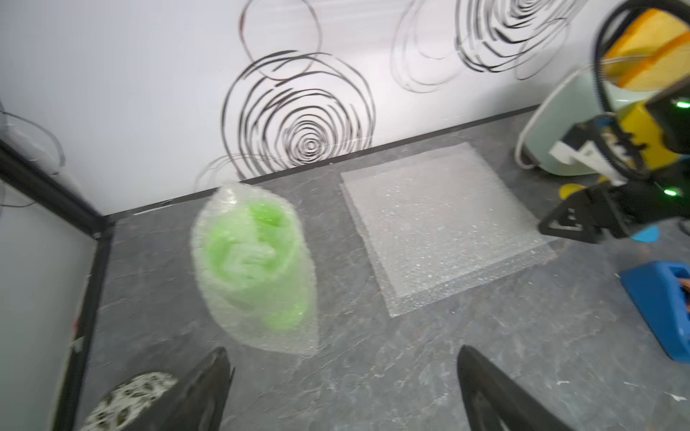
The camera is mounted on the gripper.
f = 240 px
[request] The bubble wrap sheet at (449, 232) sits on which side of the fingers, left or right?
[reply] Right, that's it.
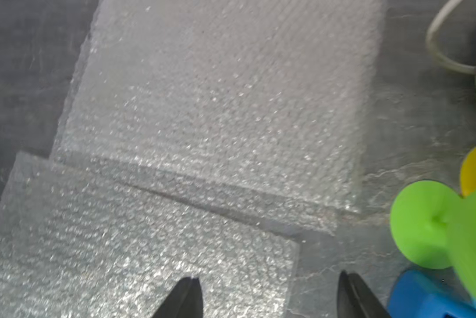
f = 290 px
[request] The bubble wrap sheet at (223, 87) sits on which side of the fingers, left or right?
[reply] Left, that's it.
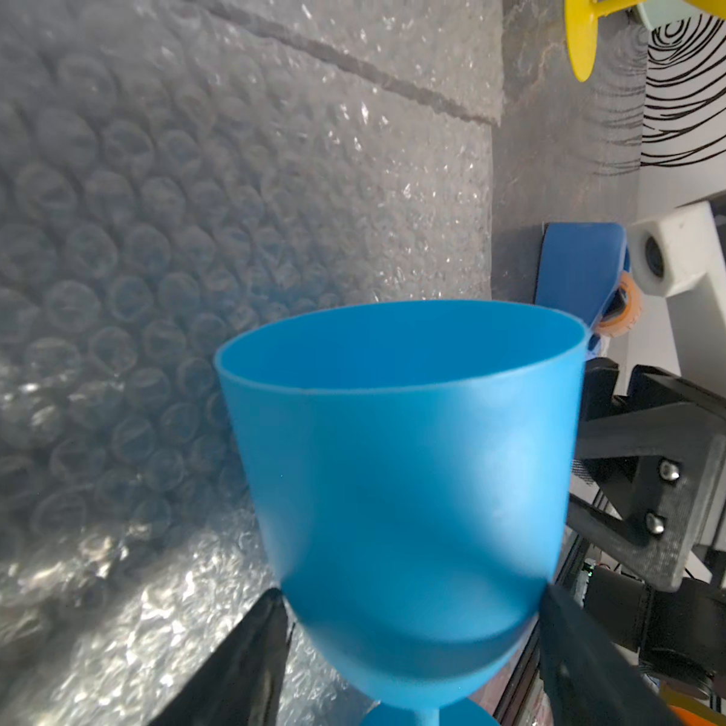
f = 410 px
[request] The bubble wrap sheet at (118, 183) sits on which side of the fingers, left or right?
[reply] Left, that's it.
